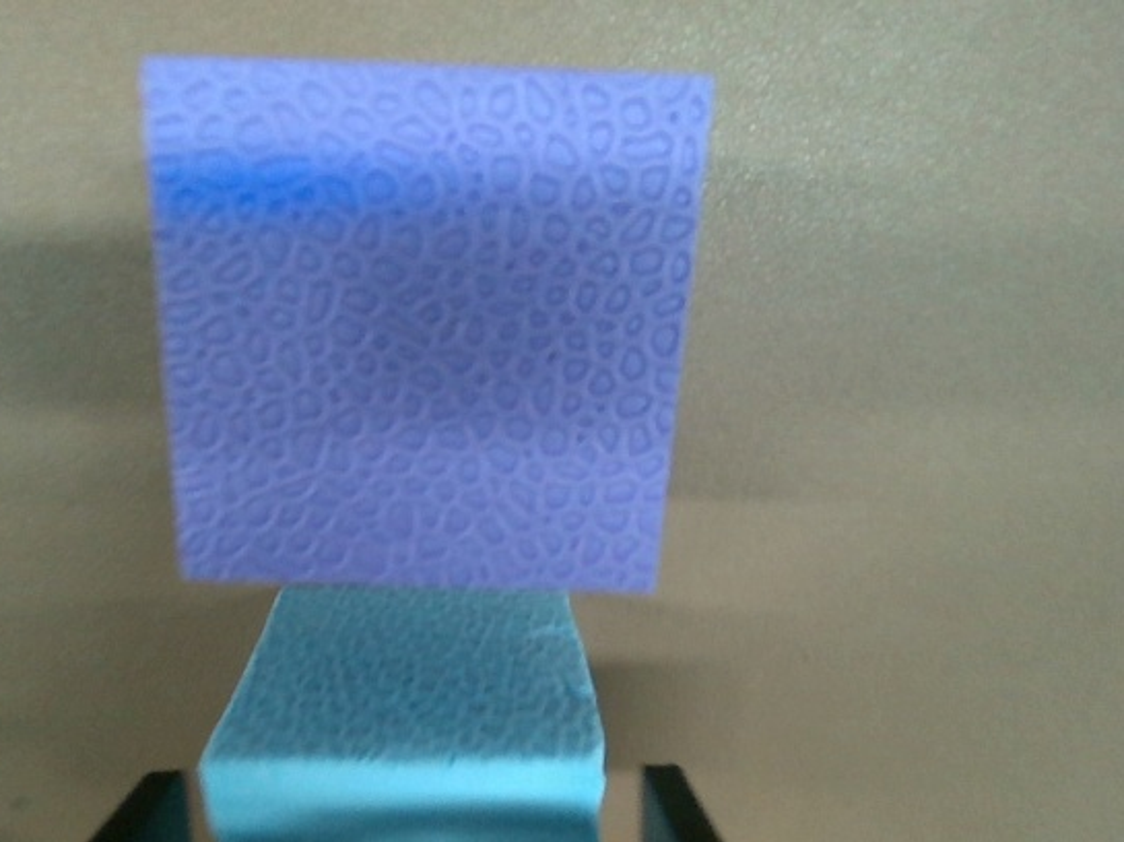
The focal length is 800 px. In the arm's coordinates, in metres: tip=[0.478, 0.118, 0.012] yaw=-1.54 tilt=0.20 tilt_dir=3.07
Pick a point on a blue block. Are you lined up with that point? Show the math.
Blue block: at (403, 795)
Spot straight below the gripper: (416, 789)
Offset right in the image ≈ 0.002 m
Offset up in the image ≈ 0.033 m
Image right, in the arm's axes = (cos(yaw), sin(yaw)) = (cos(-1.54), sin(-1.54)) = (0.031, -1.000)
Image up, in the arm's axes = (-sin(yaw), cos(yaw)) = (1.000, 0.031)
Move = offset right × image right + offset up × image up = 0.002 × (0.031, -1.000) + 0.033 × (1.000, 0.031) = (0.033, -0.001) m
Target = tip + move = (0.478, 0.118) + (0.033, -0.001) = (0.511, 0.117) m
Length of the move = √(0.033² + (-0.001)²) = 0.033 m
Lined up (within 0.02 m)? 0.033 ≥ 0.02, so no
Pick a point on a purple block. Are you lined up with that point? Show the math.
Purple block: at (423, 329)
Spot straight below the gripper: (416, 789)
Offset right in the image ≈ 0.006 m
Offset up in the image ≈ 0.098 m
Image right, in the arm's axes = (cos(yaw), sin(yaw)) = (cos(-1.54), sin(-1.54)) = (0.031, -1.000)
Image up, in the arm's axes = (-sin(yaw), cos(yaw)) = (1.000, 0.031)
Move = offset right × image right + offset up × image up = 0.006 × (0.031, -1.000) + 0.098 × (1.000, 0.031) = (0.098, -0.003) m
Target = tip + move = (0.478, 0.118) + (0.098, -0.003) = (0.576, 0.115) m
Length of the move = √(0.098² + (-0.003)²) = 0.098 m
Lined up (within 0.02 m)? 0.098 ≥ 0.02, so no
